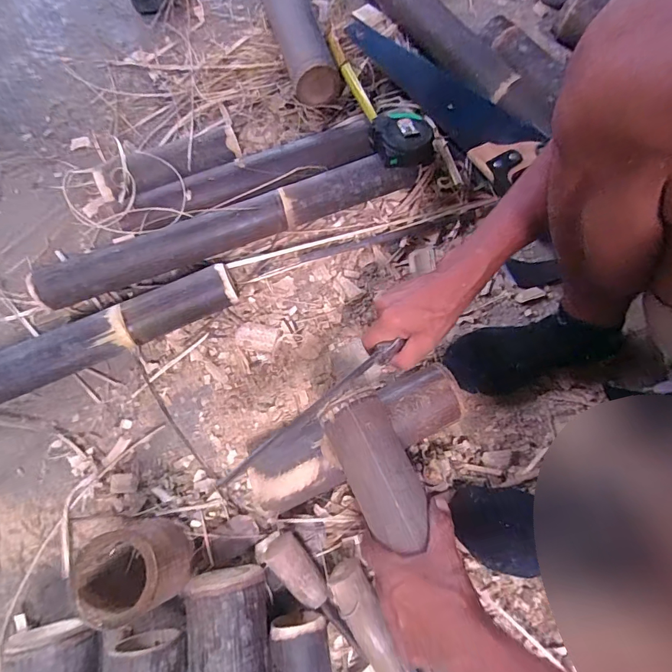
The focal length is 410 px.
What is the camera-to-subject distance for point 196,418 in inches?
22.12

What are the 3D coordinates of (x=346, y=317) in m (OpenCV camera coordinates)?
(0.015, -0.027, 0.601)

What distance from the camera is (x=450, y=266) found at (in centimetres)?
43.9

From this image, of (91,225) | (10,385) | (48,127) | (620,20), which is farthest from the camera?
(48,127)

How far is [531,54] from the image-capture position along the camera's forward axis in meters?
0.654

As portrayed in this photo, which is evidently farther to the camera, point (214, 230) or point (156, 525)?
point (214, 230)

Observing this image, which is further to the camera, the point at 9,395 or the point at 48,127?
the point at 48,127

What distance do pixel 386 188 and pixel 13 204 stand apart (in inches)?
23.63

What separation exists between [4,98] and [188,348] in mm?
585

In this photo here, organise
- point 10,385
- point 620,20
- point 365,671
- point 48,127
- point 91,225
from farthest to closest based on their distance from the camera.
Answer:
point 48,127, point 91,225, point 10,385, point 365,671, point 620,20

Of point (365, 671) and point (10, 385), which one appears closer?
point (365, 671)

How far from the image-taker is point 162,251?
577mm

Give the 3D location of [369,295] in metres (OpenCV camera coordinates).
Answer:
(0.051, -0.060, 0.615)

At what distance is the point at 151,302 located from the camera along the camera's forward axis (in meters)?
0.545

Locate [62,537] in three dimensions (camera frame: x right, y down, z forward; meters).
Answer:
(-0.340, 0.250, 0.513)

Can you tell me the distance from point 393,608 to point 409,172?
1.802ft

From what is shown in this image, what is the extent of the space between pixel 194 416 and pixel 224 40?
0.682 metres

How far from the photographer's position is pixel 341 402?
0.460 metres

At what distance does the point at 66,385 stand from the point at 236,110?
50.0 centimetres

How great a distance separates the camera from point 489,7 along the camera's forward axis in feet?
2.550

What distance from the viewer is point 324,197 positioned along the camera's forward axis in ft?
1.978

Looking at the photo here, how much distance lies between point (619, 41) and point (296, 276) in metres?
0.476

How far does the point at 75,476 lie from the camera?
53.4 centimetres
